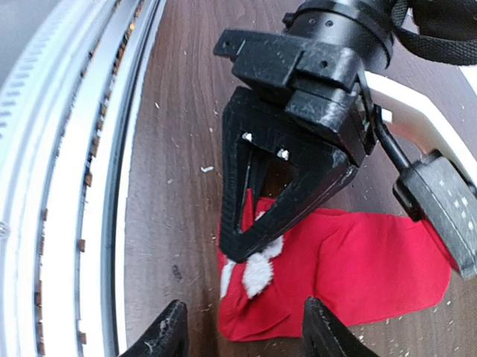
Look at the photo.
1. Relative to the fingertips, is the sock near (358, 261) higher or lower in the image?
In the image, the sock near (358, 261) appears higher than the fingertips.
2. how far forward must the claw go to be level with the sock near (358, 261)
That'd be 5.4 centimetres.
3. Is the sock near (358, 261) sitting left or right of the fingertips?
Right, I think.
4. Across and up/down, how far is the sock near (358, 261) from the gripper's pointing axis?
It's 7.7 centimetres right and 2.5 centimetres down.
